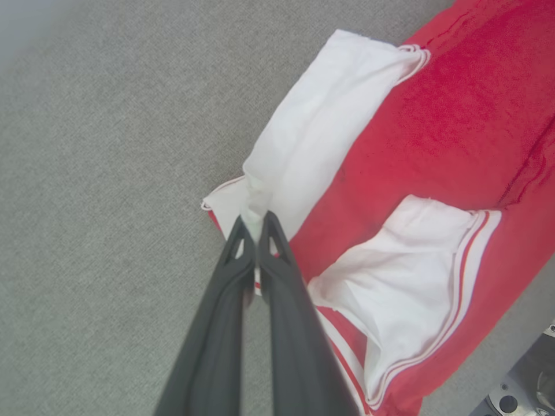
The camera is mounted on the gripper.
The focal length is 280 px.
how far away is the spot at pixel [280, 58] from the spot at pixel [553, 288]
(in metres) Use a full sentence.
The direct distance between the spot at pixel [553, 288] and the spot at pixel [280, 58] works out to 0.293m.
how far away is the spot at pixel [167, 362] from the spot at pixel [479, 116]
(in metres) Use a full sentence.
The direct distance between the spot at pixel [479, 116] and the spot at pixel [167, 362] works out to 0.306m.
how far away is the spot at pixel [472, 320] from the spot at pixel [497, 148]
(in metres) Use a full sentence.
The direct distance between the spot at pixel [497, 148] and the spot at pixel [472, 320] works out to 0.135m.
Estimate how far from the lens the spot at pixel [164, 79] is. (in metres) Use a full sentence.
Looking through the camera, the spot at pixel [164, 79] is about 0.226m away.
